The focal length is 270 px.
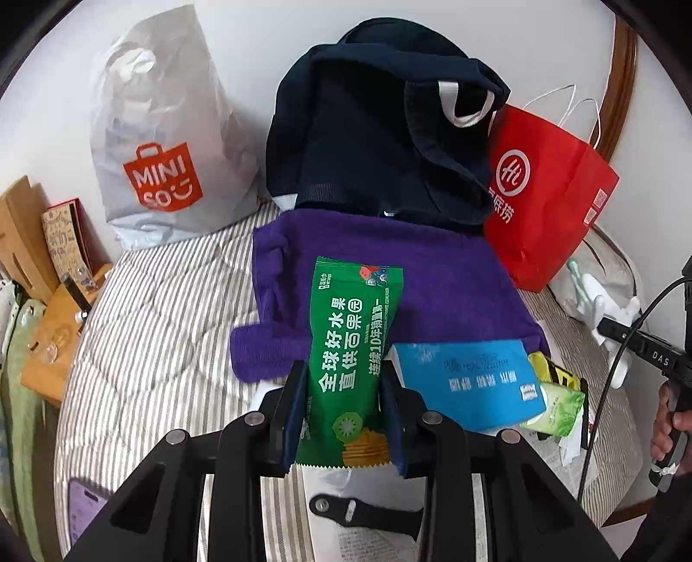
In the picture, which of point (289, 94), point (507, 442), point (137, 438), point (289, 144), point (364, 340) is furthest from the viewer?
point (289, 144)

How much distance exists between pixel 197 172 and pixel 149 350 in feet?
0.683

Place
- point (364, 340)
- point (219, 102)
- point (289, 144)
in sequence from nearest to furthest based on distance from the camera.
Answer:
point (364, 340)
point (219, 102)
point (289, 144)

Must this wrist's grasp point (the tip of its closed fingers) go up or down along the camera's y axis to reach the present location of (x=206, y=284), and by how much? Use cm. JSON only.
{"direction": "up", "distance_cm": 5.5}

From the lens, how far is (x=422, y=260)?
1.228 ft

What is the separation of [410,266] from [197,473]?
0.345 meters

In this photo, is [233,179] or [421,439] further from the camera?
[233,179]

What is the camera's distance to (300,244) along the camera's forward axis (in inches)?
13.62

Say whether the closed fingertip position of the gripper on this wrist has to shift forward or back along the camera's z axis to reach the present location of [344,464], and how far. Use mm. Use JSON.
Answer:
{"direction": "back", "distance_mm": 30}

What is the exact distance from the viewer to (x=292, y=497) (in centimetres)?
16.7

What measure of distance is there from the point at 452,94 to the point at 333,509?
43.8cm

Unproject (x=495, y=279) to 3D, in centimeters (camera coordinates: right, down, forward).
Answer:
(23.3, -3.2, 35.5)

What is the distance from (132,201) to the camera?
0.798 ft

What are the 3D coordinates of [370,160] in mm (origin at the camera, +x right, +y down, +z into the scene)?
(45, -226, 382)

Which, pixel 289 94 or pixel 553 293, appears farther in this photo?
pixel 553 293

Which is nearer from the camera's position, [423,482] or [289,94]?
[423,482]

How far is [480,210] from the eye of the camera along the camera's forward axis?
34.9 cm

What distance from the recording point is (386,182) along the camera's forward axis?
0.398m

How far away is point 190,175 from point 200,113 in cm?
7.7

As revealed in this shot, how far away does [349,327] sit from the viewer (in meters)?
0.124

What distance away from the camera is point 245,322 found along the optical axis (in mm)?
269

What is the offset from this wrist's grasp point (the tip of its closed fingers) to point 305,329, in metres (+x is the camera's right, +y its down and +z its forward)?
(-0.037, -0.006, 0.135)

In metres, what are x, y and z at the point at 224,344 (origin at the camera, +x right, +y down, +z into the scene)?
(-0.119, 0.044, 0.248)

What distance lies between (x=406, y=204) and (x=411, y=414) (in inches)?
15.26

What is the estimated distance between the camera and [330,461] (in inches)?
3.98

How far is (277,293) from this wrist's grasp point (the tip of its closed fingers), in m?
0.144

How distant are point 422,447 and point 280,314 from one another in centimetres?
19.9
